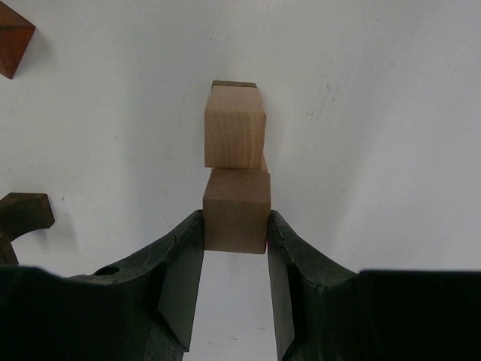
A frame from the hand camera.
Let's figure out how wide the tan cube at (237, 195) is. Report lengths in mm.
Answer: 30
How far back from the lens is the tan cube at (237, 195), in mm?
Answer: 135
